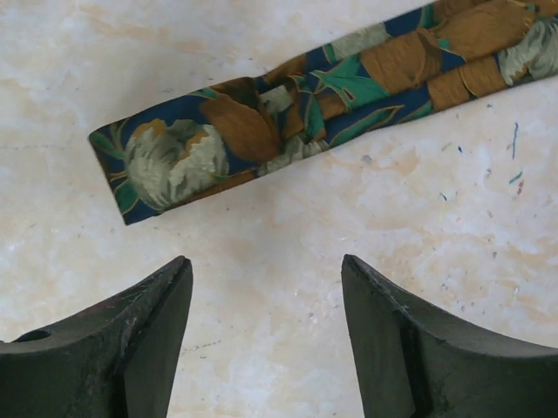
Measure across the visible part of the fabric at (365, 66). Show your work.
True size ~ 6.2 cm
Edge pixels: (354, 33), (386, 125)
Apparent size = sqrt((386 - 354)**2 + (125 - 33)**2) = 97 px
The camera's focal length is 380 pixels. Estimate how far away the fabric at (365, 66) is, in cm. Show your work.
Depth = focal length * true size / apparent size = 380 * 6.2 / 97 = 24.3 cm
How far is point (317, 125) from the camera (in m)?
0.228
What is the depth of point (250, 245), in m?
0.250
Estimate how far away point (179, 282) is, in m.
0.125
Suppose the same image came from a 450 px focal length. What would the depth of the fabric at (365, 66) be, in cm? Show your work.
Depth = focal length * true size / apparent size = 450 * 6.2 / 97 = 28.8 cm
